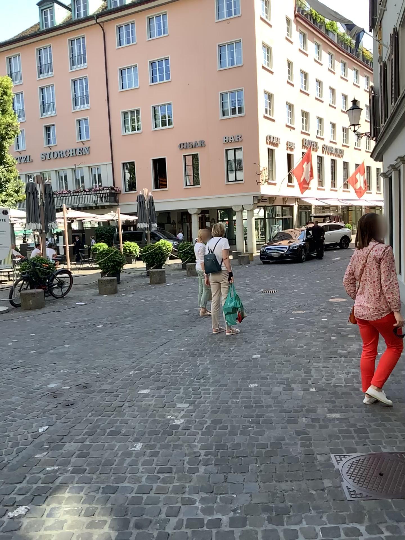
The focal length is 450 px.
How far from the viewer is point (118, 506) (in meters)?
2.61

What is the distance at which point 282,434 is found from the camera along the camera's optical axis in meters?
3.35

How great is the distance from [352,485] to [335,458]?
1.03 ft

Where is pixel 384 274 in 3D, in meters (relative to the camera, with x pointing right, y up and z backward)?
(1.43, -0.05, -3.56)

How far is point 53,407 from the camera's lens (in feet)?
13.6

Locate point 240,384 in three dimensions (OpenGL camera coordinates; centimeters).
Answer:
(37, -115, -450)

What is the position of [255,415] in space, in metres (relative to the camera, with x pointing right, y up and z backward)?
(0.43, -1.22, -3.72)

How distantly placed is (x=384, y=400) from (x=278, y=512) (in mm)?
1687

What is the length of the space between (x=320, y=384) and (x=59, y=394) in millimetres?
2572

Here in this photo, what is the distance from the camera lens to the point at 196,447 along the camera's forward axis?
3.24 metres

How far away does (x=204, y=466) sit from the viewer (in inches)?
117

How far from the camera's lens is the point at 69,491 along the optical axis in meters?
2.78

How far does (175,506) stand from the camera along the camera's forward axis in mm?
2578

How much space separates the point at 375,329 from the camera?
373cm

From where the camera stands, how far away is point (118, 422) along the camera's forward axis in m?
3.75
